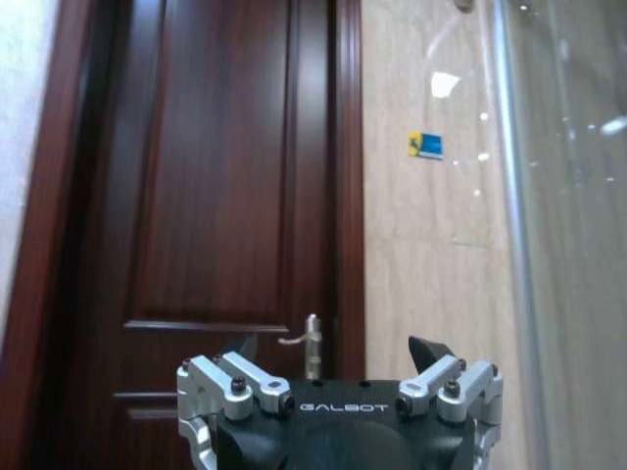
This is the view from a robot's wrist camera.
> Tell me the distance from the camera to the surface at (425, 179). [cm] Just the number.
97.2
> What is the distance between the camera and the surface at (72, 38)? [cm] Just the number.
80.4
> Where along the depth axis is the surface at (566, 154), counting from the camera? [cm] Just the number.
105.4
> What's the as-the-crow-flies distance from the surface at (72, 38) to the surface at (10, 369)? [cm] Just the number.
59.9
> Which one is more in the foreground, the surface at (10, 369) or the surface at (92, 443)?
surface at (10, 369)
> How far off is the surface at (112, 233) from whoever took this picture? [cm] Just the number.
83.3
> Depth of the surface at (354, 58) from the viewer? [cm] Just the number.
98.5
